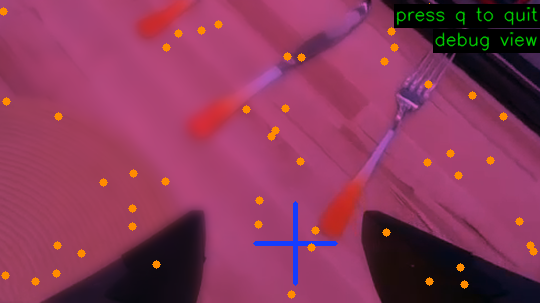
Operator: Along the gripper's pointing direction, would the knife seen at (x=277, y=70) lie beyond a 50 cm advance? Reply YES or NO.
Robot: NO.
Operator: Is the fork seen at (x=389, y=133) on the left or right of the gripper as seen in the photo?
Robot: Right.
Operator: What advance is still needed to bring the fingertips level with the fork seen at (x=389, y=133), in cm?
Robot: Roughly 22.0 cm.
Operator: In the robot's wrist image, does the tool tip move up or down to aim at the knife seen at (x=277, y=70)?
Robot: Up.
